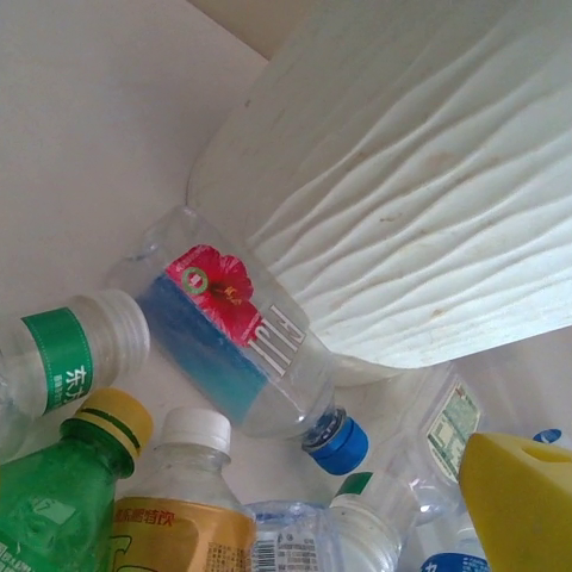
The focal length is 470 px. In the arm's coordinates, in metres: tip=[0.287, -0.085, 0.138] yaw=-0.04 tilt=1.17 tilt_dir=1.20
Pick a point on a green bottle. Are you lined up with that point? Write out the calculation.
Green bottle: at (57, 507)
Going straight down, the gripper lands at: (79, 512)
Gap right in the image ≈ -0.007 m
Gap up in the image ≈ 0.001 m
Image right, in the arm's axes = (cos(yaw), sin(yaw)) = (cos(-0.04), sin(-0.04)) = (0.999, -0.040)
Image up, in the arm's axes = (-sin(yaw), cos(yaw)) = (0.040, 0.999)
Move = gap right × image right + gap up × image up = -0.007 × (0.999, -0.040) + 0.001 × (0.040, 0.999) = (-0.007, 0.001) m
New position = tip + move = (0.287, -0.085) + (-0.007, 0.001) = (0.280, -0.084) m
Distance to move = √((-0.007)² + 0.001²) = 0.007 m
Lined up (within 0.02 m)? 0.007 < 0.02, so yes
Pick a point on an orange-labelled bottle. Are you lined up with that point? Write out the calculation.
Orange-labelled bottle: at (176, 529)
Going straight down, the gripper lands at: (79, 512)
Gap right in the image ≈ 0.035 m
Gap up in the image ≈ -0.003 m
Image right, in the arm's axes = (cos(yaw), sin(yaw)) = (cos(-0.04), sin(-0.04)) = (0.999, -0.040)
Image up, in the arm's axes = (-sin(yaw), cos(yaw)) = (0.040, 0.999)
Move = gap right × image right + gap up × image up = 0.035 × (0.999, -0.040) + (-0.003) × (0.040, 0.999) = (0.035, -0.004) m
New position = tip + move = (0.287, -0.085) + (0.035, -0.004) = (0.322, -0.089) m
Distance to move = √(0.035² + (-0.004)²) = 0.035 m
Lined up (within 0.02 m)? 0.035 ≥ 0.02, so no
